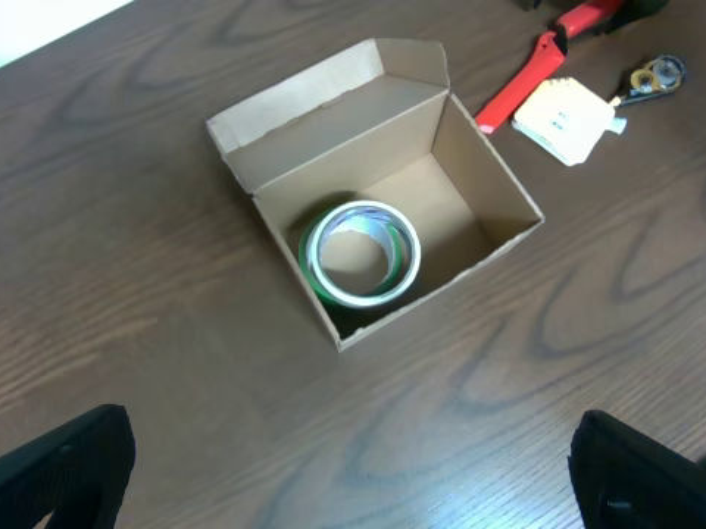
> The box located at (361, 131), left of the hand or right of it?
right
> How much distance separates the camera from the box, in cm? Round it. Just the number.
40
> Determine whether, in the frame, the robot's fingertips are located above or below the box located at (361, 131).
below
